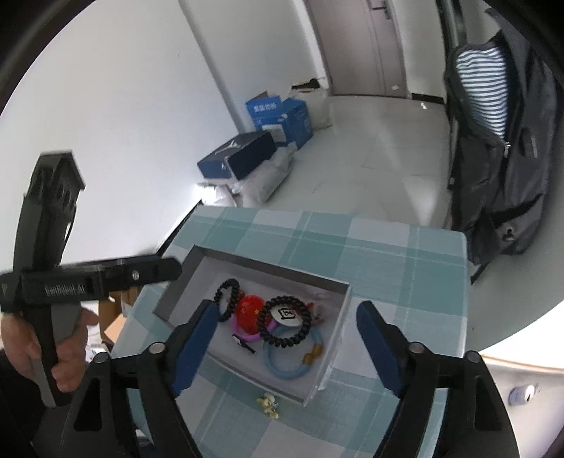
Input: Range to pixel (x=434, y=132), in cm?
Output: 107.2 cm
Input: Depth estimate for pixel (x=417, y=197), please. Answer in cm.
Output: 79.5 cm
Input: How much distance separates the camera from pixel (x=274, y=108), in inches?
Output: 42.4 in
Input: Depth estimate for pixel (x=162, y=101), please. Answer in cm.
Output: 72.3 cm
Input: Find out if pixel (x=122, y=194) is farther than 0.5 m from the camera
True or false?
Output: True
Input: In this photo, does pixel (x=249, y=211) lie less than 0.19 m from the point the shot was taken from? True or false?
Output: False
